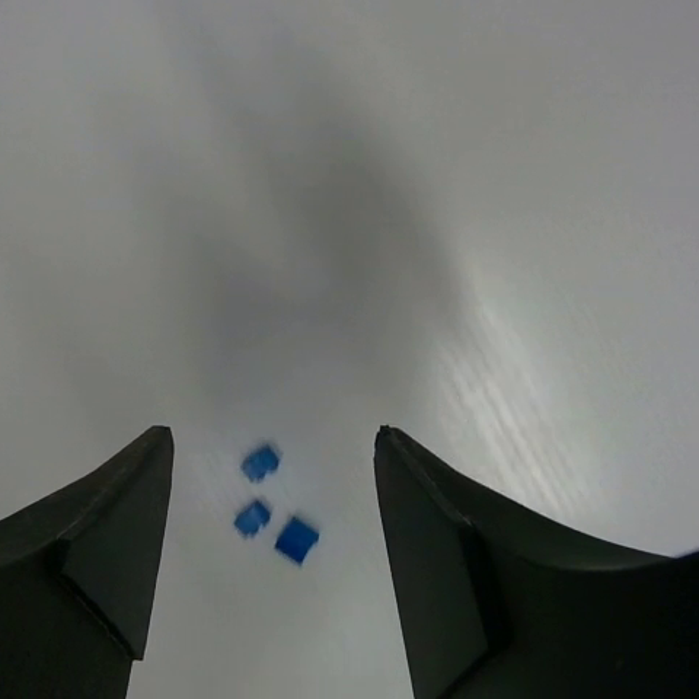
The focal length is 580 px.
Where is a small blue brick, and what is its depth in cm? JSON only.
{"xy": [296, 539], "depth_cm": 27.3}
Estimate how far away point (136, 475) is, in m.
0.11
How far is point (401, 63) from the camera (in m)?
0.24
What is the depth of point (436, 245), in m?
0.24
